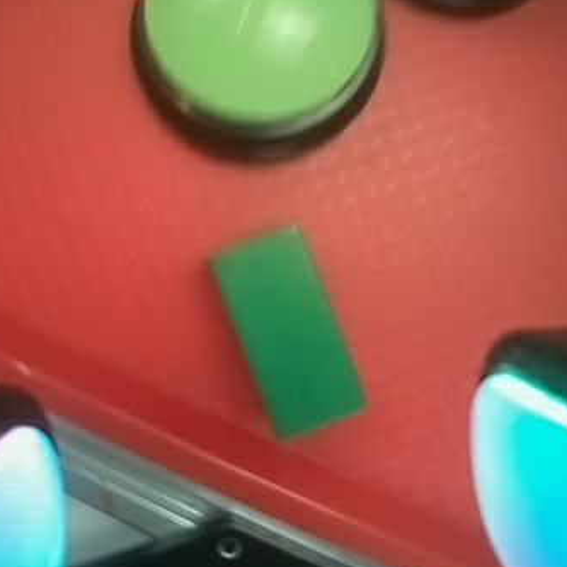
Give your best guess for how wide the block is. Use centimetres.
Answer: 2.8
Okay, and how long is the block (centimetres)?
Answer: 5.8
Let me check the distance from the green button @ (257, 14) to the block @ (288, 329). Use centimetres.
Answer: 9.3
